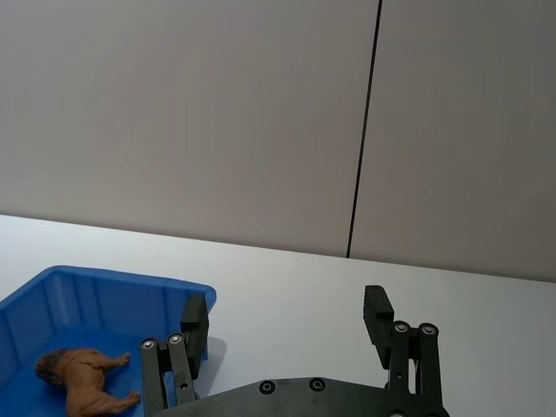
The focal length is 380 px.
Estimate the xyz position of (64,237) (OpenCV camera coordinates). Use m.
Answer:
(-0.334, 0.045, 0.581)

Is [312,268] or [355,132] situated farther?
[312,268]

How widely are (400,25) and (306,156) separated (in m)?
0.197

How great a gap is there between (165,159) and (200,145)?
63 millimetres

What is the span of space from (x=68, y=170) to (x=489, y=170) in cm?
62.2

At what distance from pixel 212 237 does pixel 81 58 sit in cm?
31.9

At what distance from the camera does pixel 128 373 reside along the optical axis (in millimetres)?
349

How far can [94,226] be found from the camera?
2.065 feet

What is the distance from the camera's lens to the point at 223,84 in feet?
1.653

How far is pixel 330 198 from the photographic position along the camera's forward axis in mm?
543

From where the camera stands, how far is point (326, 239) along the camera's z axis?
56.9 centimetres

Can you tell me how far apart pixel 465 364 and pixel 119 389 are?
33.8 centimetres

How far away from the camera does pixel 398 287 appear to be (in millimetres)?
501

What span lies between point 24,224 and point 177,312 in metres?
0.405

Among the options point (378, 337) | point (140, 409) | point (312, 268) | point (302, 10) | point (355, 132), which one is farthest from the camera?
point (312, 268)

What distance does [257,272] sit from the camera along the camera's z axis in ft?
1.709

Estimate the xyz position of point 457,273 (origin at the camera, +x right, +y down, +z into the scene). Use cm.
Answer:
(25.6, 9.3, 53.7)

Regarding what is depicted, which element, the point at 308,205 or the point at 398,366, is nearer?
the point at 398,366

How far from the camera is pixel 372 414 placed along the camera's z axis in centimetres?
9.5

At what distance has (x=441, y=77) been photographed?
1.495ft

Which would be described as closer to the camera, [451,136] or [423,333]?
[423,333]

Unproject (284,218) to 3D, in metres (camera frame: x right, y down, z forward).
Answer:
(0.010, 0.016, 0.567)

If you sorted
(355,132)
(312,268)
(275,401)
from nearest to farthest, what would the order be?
(275,401) → (355,132) → (312,268)
